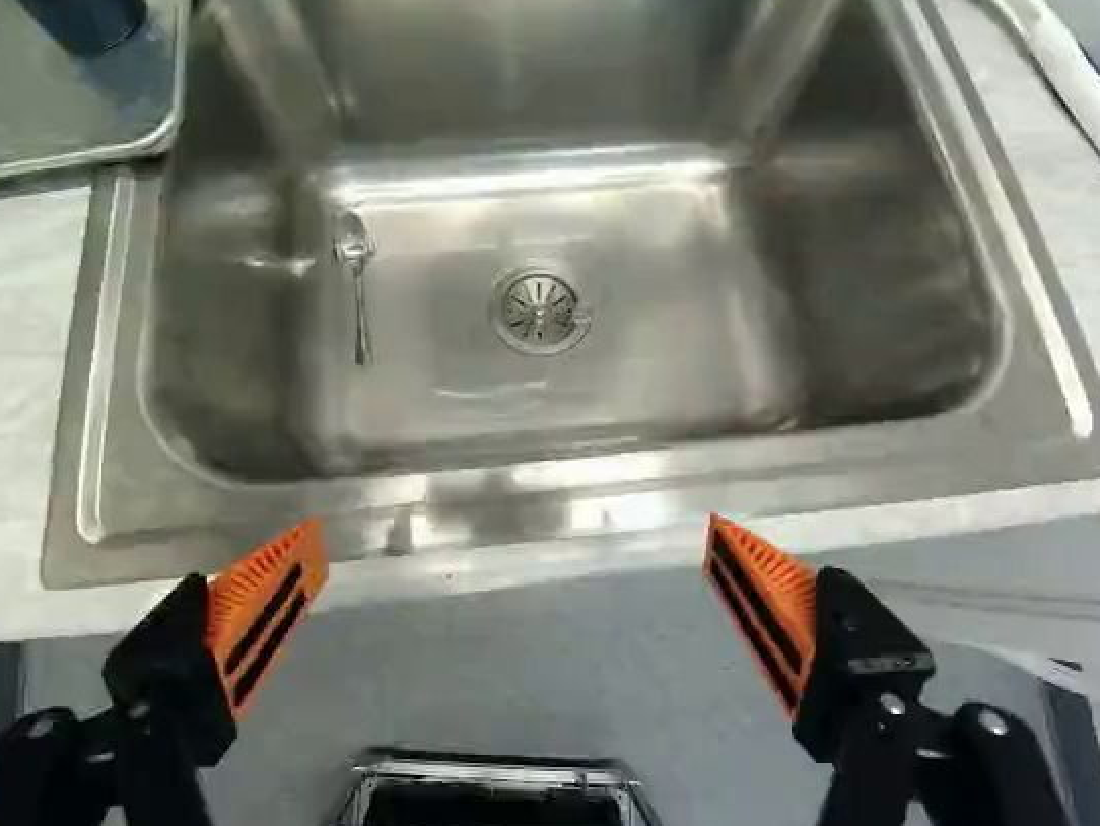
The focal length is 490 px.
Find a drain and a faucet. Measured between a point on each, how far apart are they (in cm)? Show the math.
Drain: pixel (538, 317), depth ≈ 52.8 cm
Faucet: pixel (354, 250), depth ≈ 52.8 cm
Offset in the image plane ≈ 21.3 cm
Depth offset = 52.8 − 52.8 = 0.0 cm
Straight-line distance = √(offset in the image plane² + depth offset²) = √(21.3² + 0.0²) = 21.3 cm
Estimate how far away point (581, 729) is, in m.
1.009
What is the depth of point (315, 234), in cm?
51.7
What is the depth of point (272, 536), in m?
0.265
